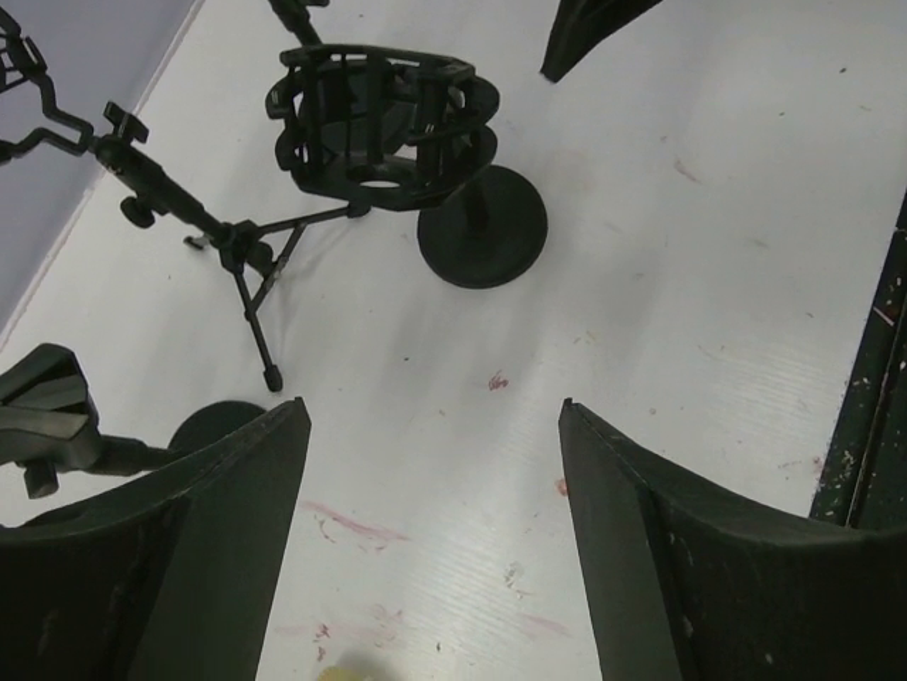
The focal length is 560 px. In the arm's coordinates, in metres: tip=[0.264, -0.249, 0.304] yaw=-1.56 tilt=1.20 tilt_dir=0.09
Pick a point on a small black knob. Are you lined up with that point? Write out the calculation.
Small black knob: at (133, 206)
Spot straight below the gripper: (525, 490)
Error right in the picture ≈ -0.226 m
Error up in the picture ≈ 0.164 m
Picture right, in the arm's axes = (cos(yaw), sin(yaw)) = (cos(-1.56), sin(-1.56)) = (0.011, -1.000)
Picture up, in the arm's axes = (-sin(yaw), cos(yaw)) = (1.000, 0.011)
Move = error right × picture right + error up × picture up = -0.226 × (0.011, -1.000) + 0.164 × (1.000, 0.011) = (0.162, 0.228) m
Target = tip + move = (0.264, -0.249) + (0.162, 0.228) = (0.426, -0.021) m
Distance to move = √(0.162² + 0.228²) = 0.280 m
Lined up (within 0.02 m)? 0.280 ≥ 0.02, so no
